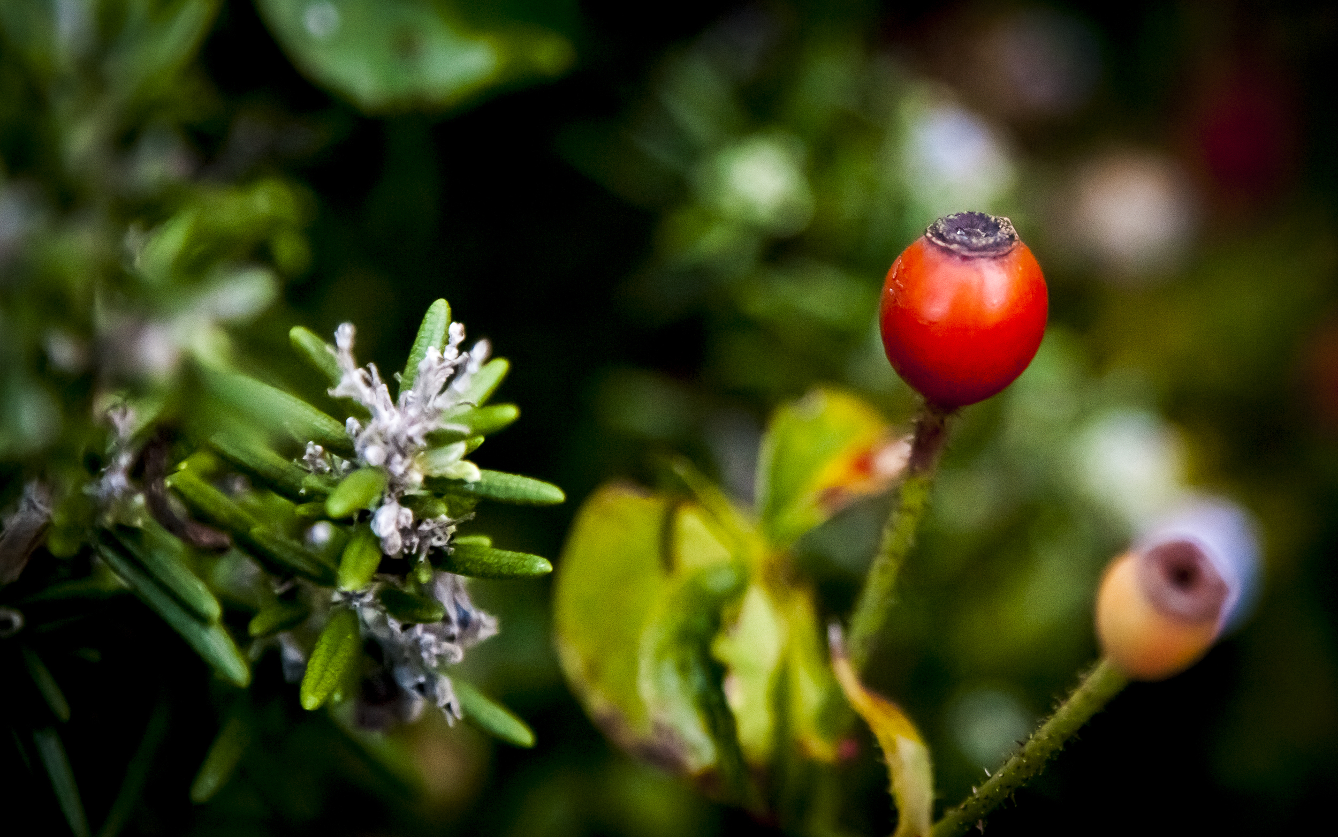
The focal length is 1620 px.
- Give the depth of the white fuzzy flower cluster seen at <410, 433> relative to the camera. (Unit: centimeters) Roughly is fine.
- It's about 11 centimeters away.
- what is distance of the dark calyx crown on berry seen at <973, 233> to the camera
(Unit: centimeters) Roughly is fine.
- The depth is 11 centimeters.
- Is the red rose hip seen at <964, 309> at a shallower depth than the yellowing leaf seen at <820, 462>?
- yes
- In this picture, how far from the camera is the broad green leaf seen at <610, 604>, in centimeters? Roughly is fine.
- I'd say 15 centimeters.
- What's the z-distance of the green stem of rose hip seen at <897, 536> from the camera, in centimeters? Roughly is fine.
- About 13 centimeters from the camera.
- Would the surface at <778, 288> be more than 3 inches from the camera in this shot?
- yes
